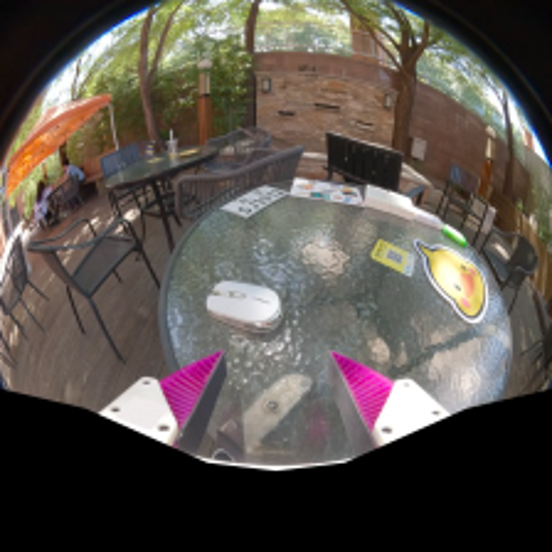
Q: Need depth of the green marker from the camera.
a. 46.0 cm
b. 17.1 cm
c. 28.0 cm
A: a
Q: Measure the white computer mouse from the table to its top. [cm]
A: 2.5 cm
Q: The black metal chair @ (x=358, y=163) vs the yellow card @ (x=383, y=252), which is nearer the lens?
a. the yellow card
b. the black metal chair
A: a
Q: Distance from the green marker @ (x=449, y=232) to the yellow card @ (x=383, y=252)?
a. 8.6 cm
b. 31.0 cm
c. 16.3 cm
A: b
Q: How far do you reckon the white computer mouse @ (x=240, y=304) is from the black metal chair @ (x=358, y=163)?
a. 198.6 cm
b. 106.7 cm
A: b
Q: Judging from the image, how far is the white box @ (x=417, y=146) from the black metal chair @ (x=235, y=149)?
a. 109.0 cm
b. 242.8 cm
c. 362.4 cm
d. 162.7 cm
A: c
